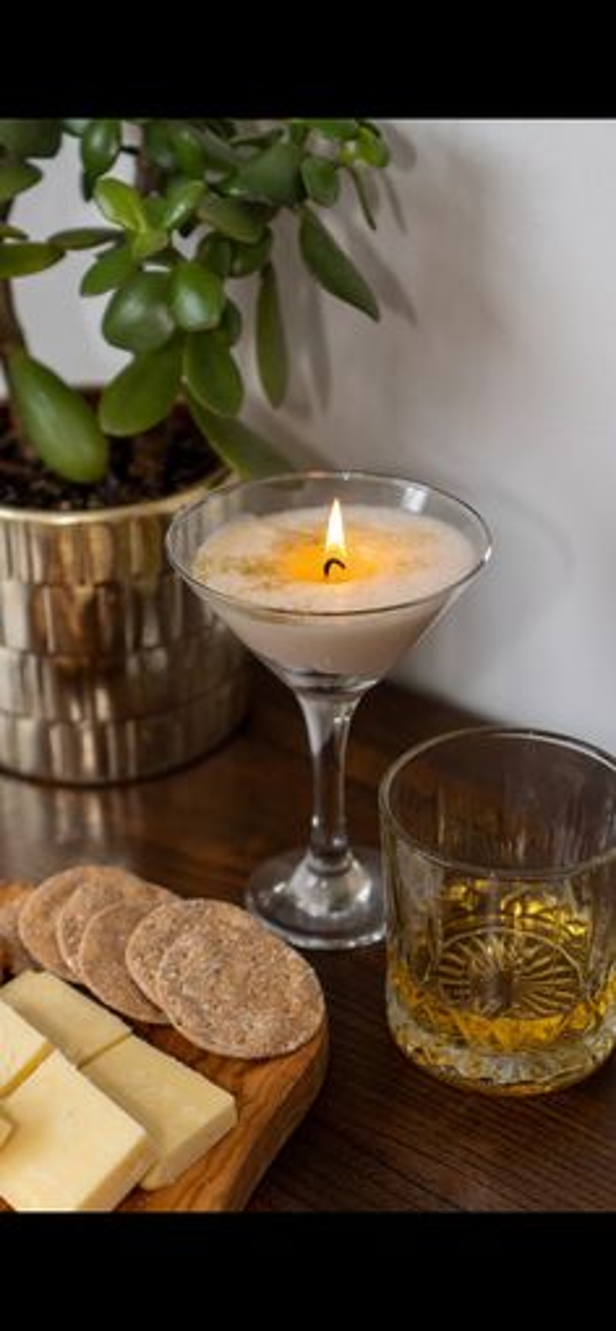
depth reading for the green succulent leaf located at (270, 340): 37.0 in
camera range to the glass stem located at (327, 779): 35.7 in
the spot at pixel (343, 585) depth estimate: 33.3 in
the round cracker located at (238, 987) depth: 32.6 in
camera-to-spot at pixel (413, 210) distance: 36.8 in
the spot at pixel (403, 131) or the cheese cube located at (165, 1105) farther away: the spot at pixel (403, 131)
